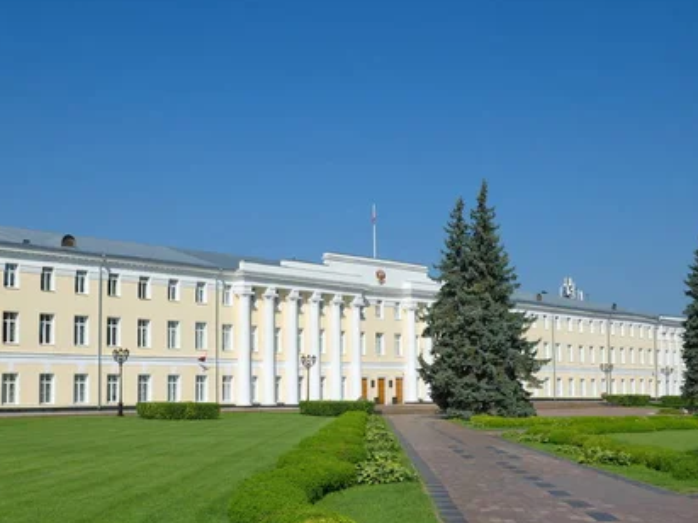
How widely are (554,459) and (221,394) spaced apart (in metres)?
39.7

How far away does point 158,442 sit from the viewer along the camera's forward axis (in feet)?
87.7

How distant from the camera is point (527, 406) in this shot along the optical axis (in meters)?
48.5

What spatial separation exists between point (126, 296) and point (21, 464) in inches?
1484

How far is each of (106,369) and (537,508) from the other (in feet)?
143

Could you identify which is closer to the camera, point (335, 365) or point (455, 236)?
point (455, 236)

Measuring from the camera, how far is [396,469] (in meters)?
17.5

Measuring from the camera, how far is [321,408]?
5319 cm

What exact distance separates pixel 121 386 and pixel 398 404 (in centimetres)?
2619

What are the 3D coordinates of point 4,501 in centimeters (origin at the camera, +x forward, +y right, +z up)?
(1293, -507, -353)

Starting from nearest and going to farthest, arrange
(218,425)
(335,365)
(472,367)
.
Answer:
(218,425) < (472,367) < (335,365)

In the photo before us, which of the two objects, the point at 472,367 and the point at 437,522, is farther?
the point at 472,367

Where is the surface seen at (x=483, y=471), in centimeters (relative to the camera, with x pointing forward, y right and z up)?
(2034, 302, -473)

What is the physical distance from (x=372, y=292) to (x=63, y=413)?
99.0ft

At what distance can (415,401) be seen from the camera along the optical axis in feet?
246

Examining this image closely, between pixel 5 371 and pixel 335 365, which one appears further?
pixel 335 365

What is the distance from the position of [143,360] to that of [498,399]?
22644 mm

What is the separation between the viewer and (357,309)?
70.3 m

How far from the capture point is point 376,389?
72512 mm

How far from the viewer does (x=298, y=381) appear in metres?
65.7

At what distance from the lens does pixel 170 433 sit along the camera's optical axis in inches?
1240

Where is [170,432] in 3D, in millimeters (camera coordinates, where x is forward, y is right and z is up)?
(32689, -6550, -6272)

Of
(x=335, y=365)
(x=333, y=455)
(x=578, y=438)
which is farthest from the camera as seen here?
(x=335, y=365)
